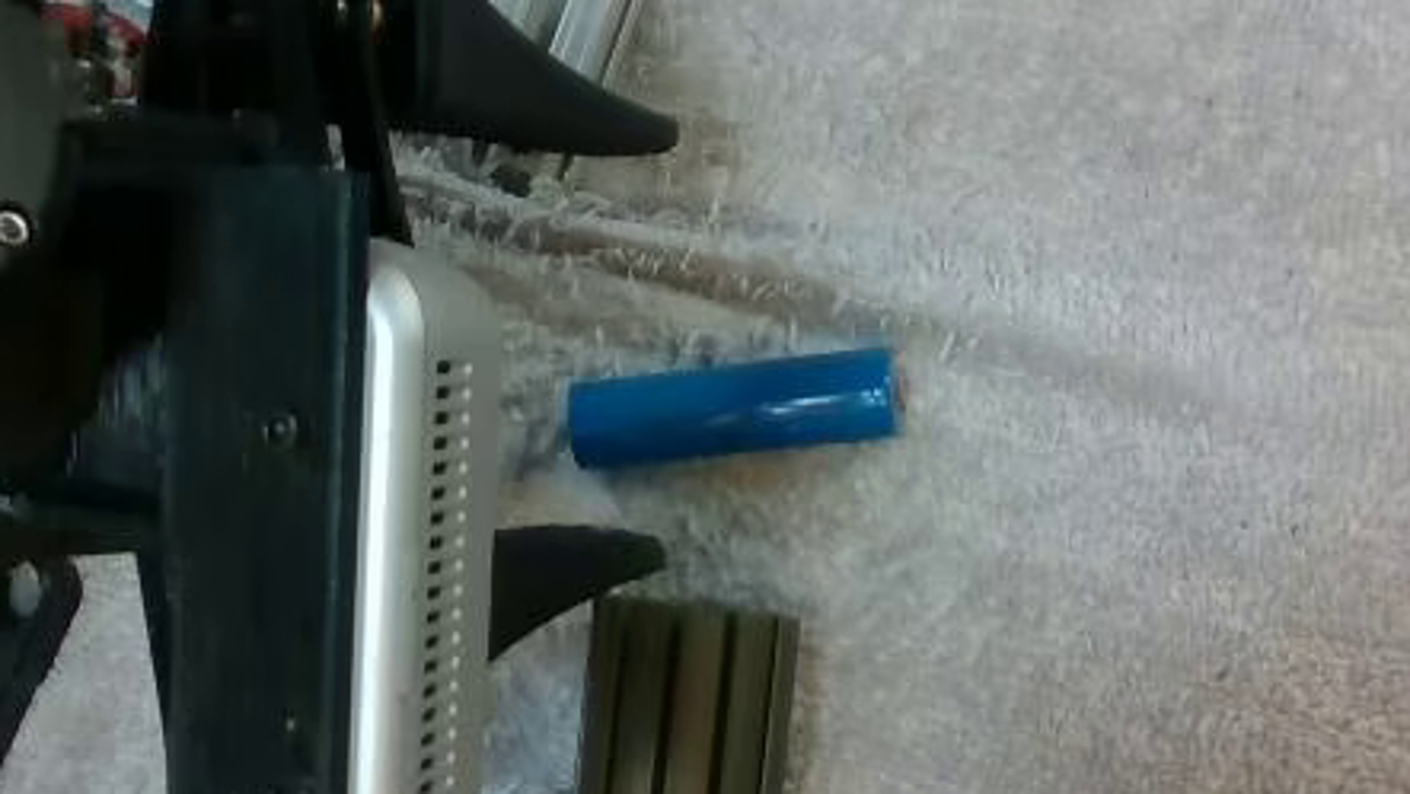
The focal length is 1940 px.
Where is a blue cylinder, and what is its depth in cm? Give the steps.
Position in the image: (795, 403)
Edges: (568, 428), (895, 391)
Size in the image = sqrt((895 - 568)^2 + (428 - 391)^2) = 329 px
Physical size ≈ 6.4 cm
Distance from the camera = focal length * physical size / size in the image = 1940 * 6.4 / 329 = 37.7 cm
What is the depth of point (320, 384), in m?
0.212
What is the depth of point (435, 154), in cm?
40.6
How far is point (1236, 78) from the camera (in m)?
0.379
